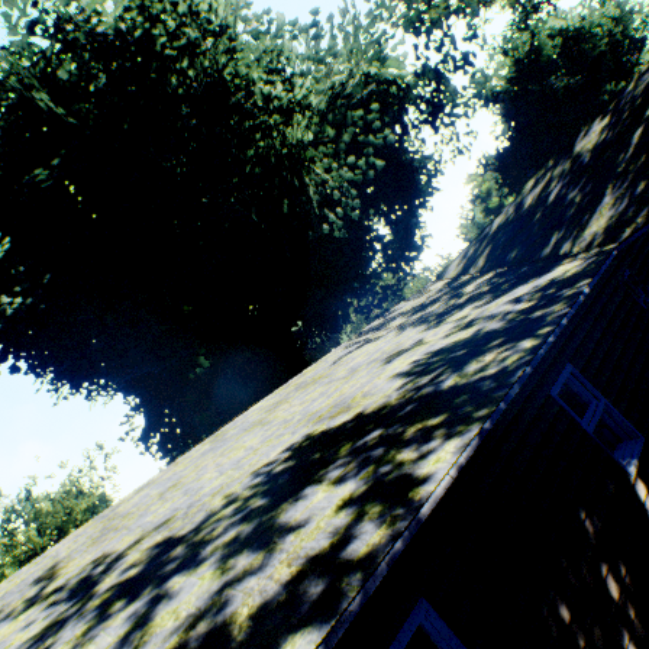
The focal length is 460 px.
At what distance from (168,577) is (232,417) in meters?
19.2

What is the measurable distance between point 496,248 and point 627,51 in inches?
3511

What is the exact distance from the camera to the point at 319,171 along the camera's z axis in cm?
1500

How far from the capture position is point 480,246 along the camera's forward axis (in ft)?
46.4

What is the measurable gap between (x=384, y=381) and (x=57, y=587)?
16.3ft

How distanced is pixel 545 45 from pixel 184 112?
76.2 meters

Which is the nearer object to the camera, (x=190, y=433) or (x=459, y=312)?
(x=459, y=312)

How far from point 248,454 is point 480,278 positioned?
7.60m

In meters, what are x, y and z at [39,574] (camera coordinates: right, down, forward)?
(-4.01, 3.53, 6.06)

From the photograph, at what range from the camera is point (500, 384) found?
14.8ft

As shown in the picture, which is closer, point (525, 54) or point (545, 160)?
point (525, 54)

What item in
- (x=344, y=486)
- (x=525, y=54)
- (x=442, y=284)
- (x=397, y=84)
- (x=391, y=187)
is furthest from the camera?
(x=525, y=54)

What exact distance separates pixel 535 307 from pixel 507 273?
411 cm

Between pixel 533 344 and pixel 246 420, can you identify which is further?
pixel 246 420

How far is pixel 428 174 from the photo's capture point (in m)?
22.3

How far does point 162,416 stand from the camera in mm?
25137

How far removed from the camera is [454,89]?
66.4ft

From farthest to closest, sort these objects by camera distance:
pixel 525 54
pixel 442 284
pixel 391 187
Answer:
pixel 525 54 > pixel 391 187 > pixel 442 284

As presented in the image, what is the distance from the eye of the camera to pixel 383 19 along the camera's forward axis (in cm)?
1908

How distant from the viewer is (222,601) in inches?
124

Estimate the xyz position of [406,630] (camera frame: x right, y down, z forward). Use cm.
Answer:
(71, 268, 391)

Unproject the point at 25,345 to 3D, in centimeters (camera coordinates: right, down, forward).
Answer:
(-1125, 82, 1675)

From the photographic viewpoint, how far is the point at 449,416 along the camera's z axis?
4.38 m
